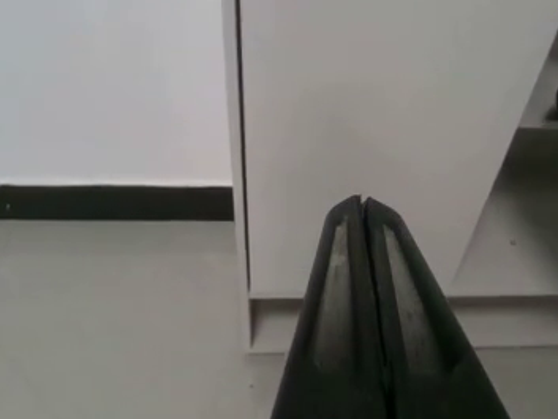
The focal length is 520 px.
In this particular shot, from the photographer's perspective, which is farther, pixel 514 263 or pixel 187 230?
pixel 187 230

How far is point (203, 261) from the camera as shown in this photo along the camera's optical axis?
0.825m

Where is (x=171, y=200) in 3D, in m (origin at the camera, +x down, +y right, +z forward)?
(-0.015, -0.171, 0.841)

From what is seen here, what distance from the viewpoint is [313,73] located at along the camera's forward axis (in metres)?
0.434

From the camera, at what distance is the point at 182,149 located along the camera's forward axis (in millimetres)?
797

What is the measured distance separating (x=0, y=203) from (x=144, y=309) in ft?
0.949

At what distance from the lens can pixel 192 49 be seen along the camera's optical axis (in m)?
0.701

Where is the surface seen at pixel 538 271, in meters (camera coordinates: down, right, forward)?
(0.087, 0.366, 0.692)

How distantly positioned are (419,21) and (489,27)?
6.0cm

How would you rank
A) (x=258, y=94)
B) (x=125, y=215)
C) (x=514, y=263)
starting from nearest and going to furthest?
1. (x=258, y=94)
2. (x=514, y=263)
3. (x=125, y=215)

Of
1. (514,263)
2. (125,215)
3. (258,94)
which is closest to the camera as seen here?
(258,94)

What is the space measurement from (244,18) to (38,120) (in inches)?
19.06

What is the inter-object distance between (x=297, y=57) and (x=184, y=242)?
0.490 metres

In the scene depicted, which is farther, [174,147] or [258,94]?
[174,147]

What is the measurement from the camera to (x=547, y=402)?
0.713 meters

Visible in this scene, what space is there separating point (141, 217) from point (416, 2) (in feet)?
1.951

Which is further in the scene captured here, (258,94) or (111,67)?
(111,67)

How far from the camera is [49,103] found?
74.9cm

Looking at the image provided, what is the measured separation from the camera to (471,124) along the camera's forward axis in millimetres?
477

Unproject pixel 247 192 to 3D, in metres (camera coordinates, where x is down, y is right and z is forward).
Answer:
(-0.017, -0.031, 0.515)

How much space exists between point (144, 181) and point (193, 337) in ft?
0.850

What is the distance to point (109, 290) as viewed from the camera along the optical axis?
2.606 feet

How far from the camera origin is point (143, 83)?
0.730 meters
